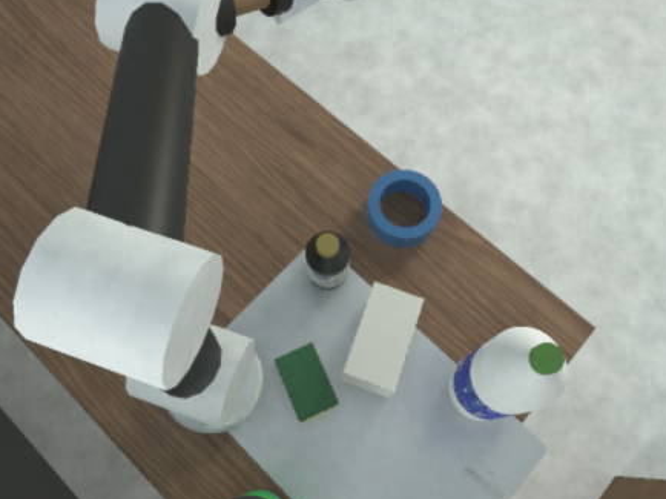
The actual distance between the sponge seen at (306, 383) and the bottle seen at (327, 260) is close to 173 mm.
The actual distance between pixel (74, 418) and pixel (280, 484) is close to 828 mm.
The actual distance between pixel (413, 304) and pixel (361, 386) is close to 139 mm.
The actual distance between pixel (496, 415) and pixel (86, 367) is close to 567 mm.
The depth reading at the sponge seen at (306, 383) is 918 mm.
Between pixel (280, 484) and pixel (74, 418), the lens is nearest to pixel (280, 484).
